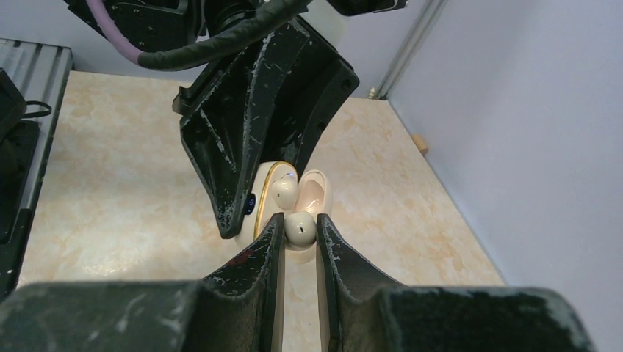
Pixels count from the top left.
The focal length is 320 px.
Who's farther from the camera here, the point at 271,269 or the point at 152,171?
The point at 152,171, by depth.
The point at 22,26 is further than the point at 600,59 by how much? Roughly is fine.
by 7 centimetres
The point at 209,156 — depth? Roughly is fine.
The camera is 20 centimetres from the point at 209,156.
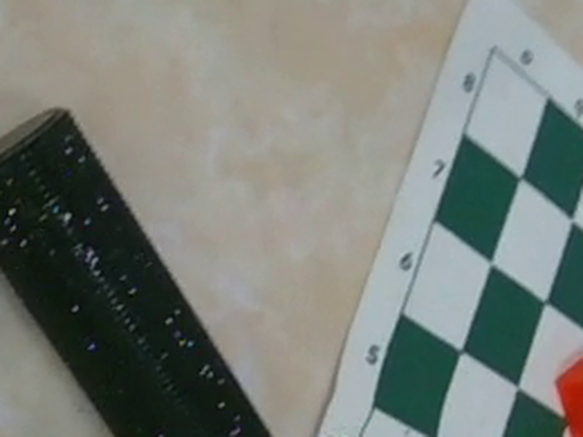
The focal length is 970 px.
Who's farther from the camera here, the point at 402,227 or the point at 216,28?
The point at 402,227, by depth.
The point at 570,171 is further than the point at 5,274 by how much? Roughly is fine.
by 19 centimetres
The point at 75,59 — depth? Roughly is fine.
The camera is 29 centimetres from the point at 75,59.
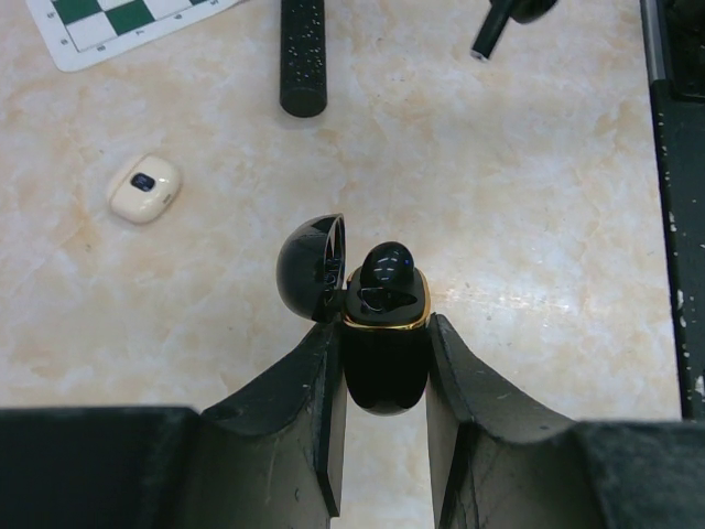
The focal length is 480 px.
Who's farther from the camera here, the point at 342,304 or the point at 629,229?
The point at 629,229, by depth.
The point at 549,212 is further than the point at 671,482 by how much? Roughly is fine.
by 34 centimetres
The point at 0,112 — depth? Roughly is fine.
The camera is 42 centimetres from the point at 0,112.
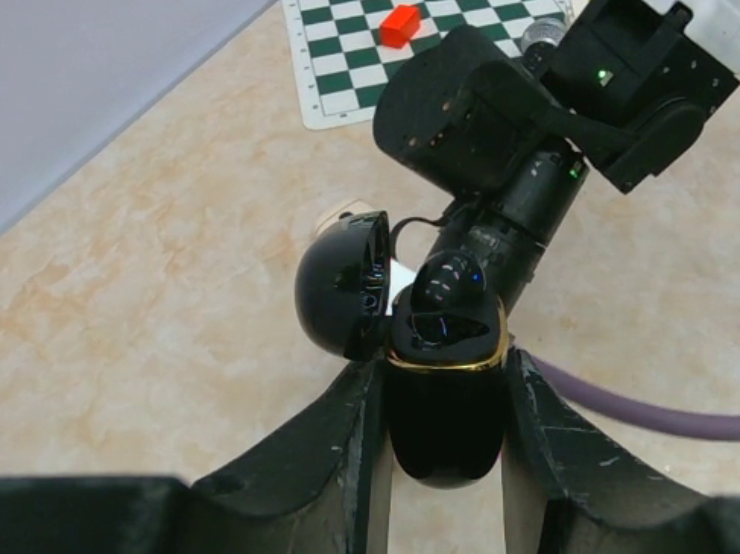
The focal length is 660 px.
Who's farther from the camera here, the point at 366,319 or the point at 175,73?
The point at 175,73, by depth.
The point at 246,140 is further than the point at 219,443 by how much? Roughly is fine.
by 21 centimetres
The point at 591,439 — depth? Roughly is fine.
The camera is 9 centimetres from the point at 591,439.
